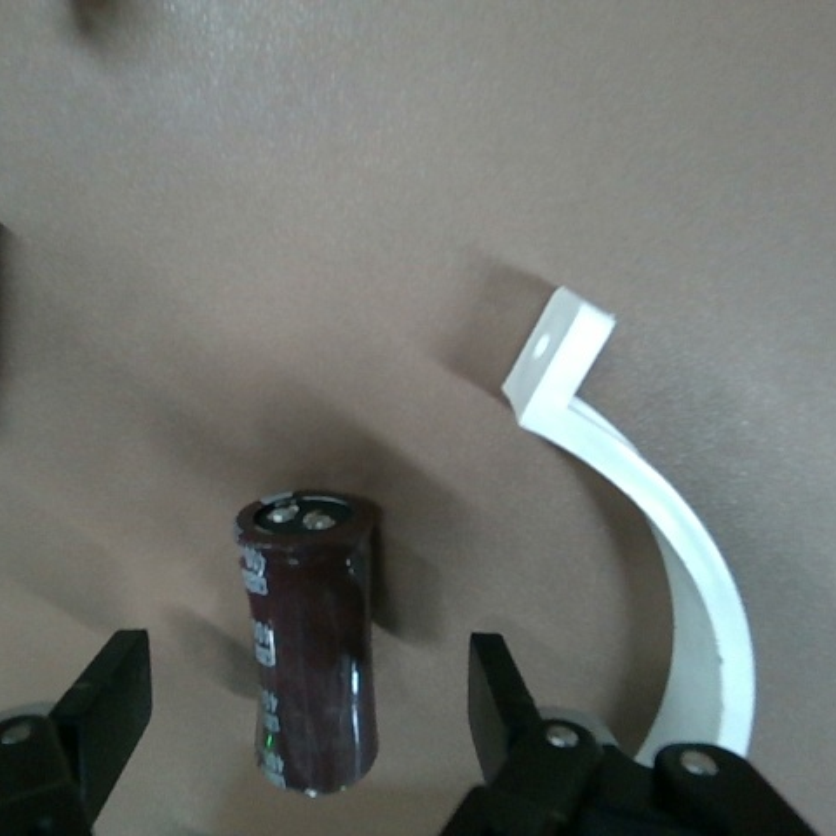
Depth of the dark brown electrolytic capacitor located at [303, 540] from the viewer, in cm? 13.5
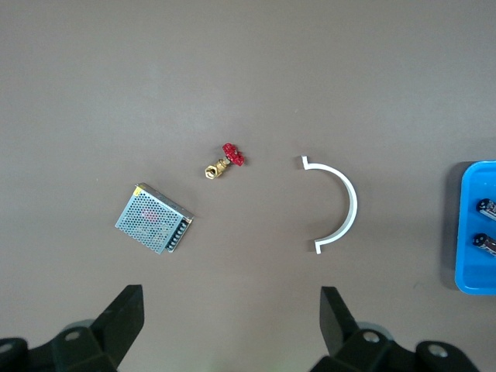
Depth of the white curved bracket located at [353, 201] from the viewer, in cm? 58.5
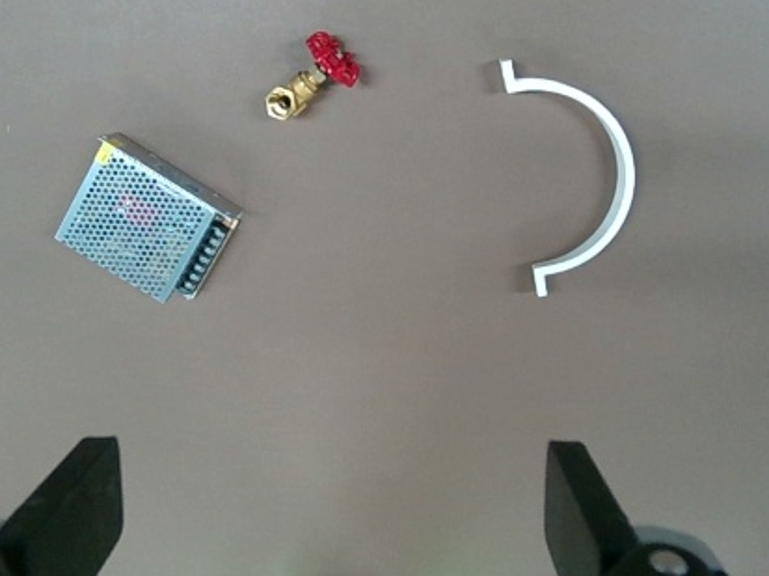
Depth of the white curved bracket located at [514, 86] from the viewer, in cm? 57.6
